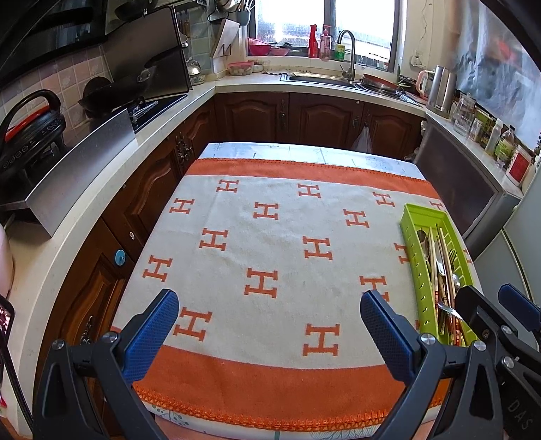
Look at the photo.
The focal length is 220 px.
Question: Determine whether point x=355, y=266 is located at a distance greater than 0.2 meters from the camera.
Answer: Yes.

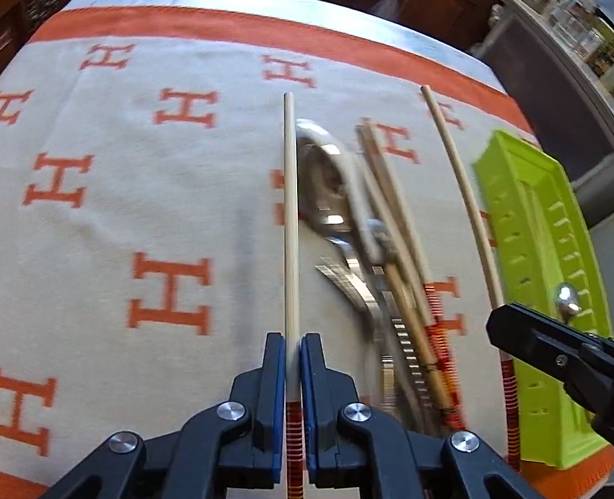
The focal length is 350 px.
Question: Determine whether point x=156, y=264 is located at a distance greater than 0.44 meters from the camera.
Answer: No.

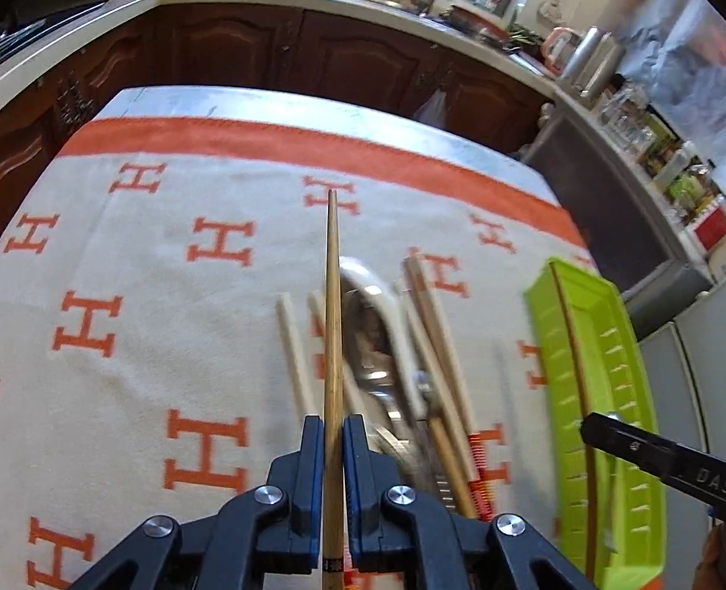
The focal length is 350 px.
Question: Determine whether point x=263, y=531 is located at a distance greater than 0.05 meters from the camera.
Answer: Yes.

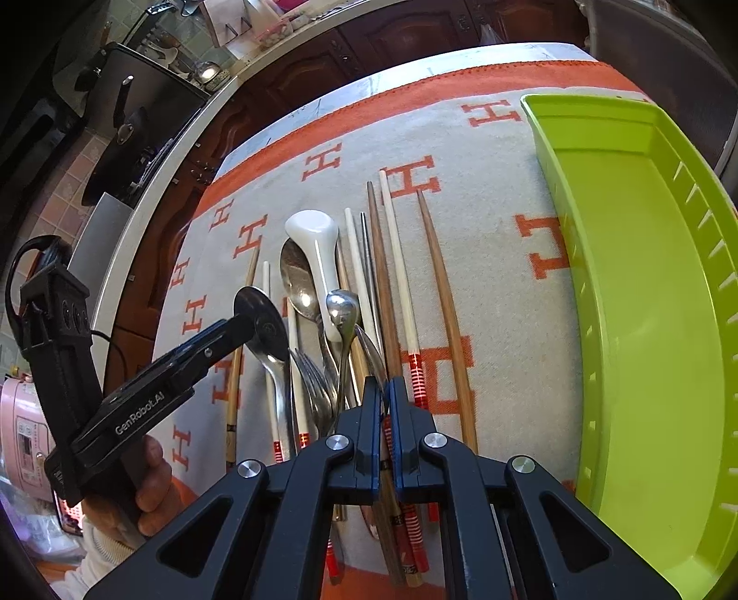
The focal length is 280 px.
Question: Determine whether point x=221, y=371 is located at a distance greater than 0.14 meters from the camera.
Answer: Yes.

